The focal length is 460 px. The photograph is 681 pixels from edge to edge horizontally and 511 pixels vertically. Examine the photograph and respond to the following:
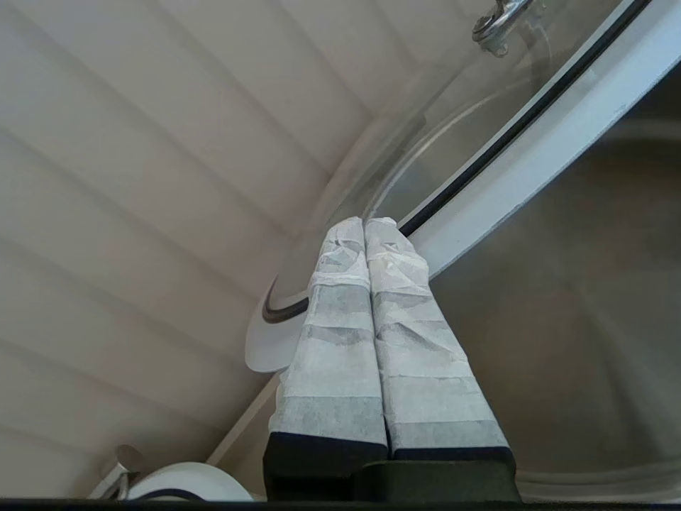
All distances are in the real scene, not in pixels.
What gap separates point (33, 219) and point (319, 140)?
0.259 meters

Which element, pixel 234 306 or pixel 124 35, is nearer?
pixel 124 35

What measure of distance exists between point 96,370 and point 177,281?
4.41 inches

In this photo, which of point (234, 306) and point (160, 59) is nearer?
point (160, 59)

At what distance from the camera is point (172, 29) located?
0.359m

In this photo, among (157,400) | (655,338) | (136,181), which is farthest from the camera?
(157,400)

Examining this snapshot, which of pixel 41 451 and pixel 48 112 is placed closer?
pixel 48 112

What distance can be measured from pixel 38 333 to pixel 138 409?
0.128 m

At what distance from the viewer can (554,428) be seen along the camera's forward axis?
12.59 inches

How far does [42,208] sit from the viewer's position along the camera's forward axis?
35.6cm

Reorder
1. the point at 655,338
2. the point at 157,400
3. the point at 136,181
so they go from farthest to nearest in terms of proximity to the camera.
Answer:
the point at 157,400, the point at 136,181, the point at 655,338

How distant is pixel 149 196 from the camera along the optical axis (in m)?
0.395

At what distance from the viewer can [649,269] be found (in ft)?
1.103

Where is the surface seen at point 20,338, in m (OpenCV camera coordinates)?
(-0.273, 0.070, 0.380)

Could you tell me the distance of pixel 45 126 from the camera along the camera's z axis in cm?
33.8

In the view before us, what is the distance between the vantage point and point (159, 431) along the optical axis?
18.93 inches

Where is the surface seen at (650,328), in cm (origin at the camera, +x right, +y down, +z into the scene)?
(20.9, 5.0, 31.6)

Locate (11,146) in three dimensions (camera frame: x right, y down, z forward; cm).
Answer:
(-24.4, -8.1, 33.2)

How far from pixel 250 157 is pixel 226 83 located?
0.068 m

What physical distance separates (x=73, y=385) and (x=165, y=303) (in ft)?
0.366

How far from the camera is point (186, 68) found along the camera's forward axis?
1.226 ft

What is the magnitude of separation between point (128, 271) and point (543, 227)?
0.362 meters

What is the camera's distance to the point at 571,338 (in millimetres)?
343
